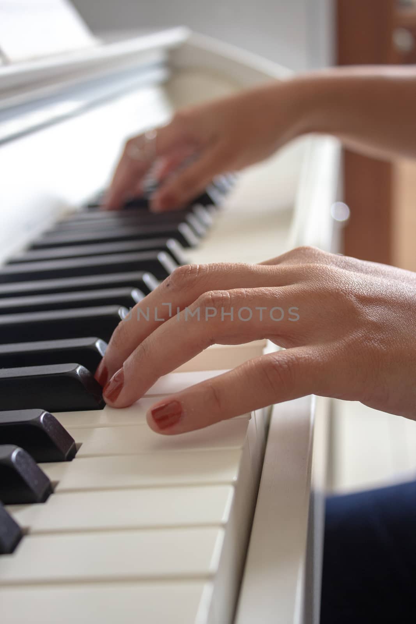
| Euclidean the white piano key at (126, 510)–the black piano key at (103, 251) (inches) | 7.0 |
| the black piano key at (103, 251) vs the white piano key at (126, 510) closest | white piano key |
| which nearer the spot at pixel (406, 81) or the spot at pixel (350, 353) | spot at pixel (350, 353) |
| the spot at pixel (411, 529) observed depth (inches) | 14.0 |
| the spot at pixel (219, 331) to the spot at pixel (350, 353) dist (inches) | 1.5 |
